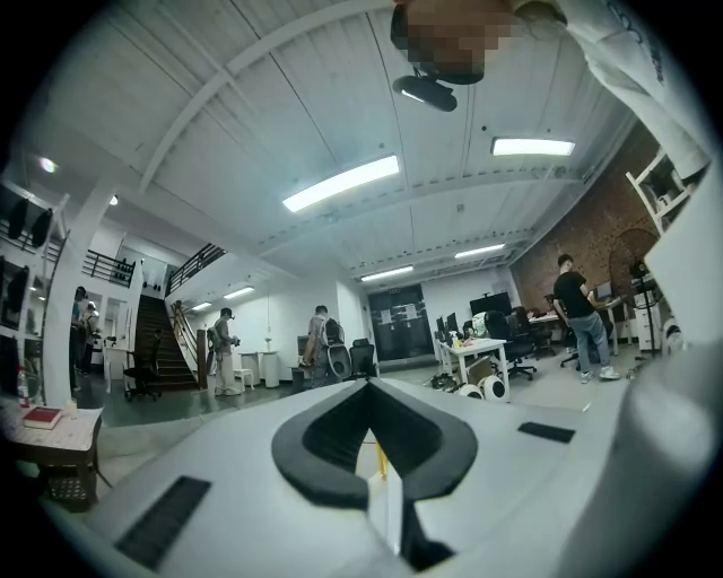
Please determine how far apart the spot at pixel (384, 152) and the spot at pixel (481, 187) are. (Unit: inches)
approx 56.4 inches

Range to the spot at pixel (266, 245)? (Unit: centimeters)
Roughly 259.4 centimeters from the viewpoint.

